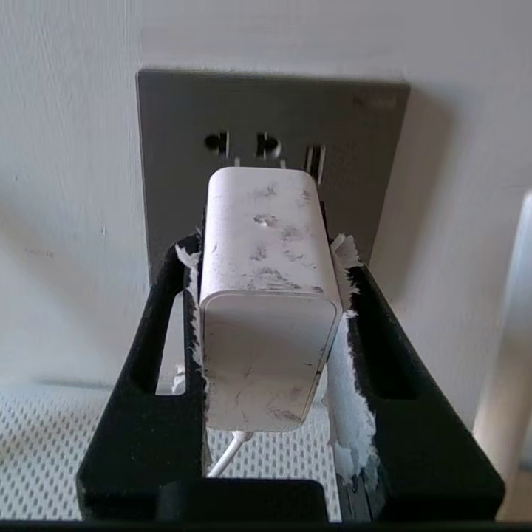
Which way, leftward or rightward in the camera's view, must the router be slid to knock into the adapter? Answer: rightward
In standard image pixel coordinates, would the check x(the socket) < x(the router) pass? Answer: no
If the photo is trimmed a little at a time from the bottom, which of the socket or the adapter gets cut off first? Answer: the adapter
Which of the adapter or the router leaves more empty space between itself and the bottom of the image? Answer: the adapter
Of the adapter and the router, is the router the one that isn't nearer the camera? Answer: yes
